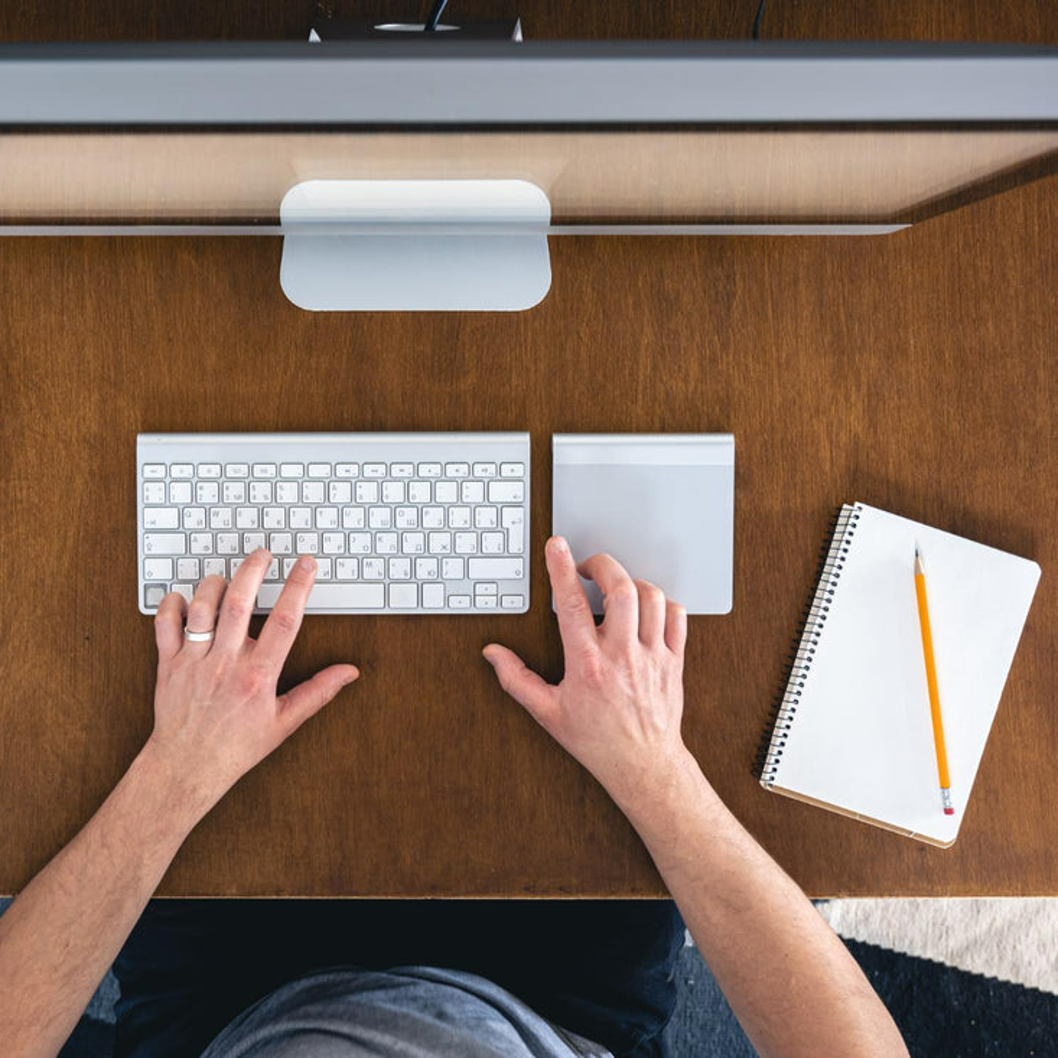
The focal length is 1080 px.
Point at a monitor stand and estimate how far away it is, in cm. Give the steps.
Position in the image: (414, 243)
Opposite edges: (282, 243), (546, 247)
Apparent span = √((546 - 282)² + (247 - 243)²) = 264 px
Actual span ≈ 18.6 cm
Depth = focal length × actual span / apparent span = 1080 × 18.6 / 264 = 76.1 cm
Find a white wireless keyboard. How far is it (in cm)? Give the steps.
Position in the image: (339, 517)
Opposite edges: (139, 507), (526, 526)
Apparent span = √((526 - 139)² + (526 - 507)²) = 387 px
Actual span ≈ 27.5 cm
Depth = focal length × actual span / apparent span = 1080 × 27.5 / 387 = 76.7 cm
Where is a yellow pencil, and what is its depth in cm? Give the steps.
Position in the image: (931, 683)
Opposite edges: (915, 550), (947, 814)
Apparent span = √((947 - 915)² + (814 - 550)²) = 266 px
Actual span ≈ 18.4 cm
Depth = focal length × actual span / apparent span = 1080 × 18.4 / 266 = 74.7 cm
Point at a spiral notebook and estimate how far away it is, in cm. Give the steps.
Position in the image: (884, 673)
Opposite edges: (852, 816), (944, 533)
Apparent span = √((944 - 852)² + (816 - 533)²) = 298 px
Actual span ≈ 21.0 cm
Depth = focal length × actual span / apparent span = 1080 × 21.0 / 298 = 76.1 cm
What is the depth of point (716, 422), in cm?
77.6
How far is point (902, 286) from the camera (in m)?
0.772
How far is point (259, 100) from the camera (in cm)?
48.1
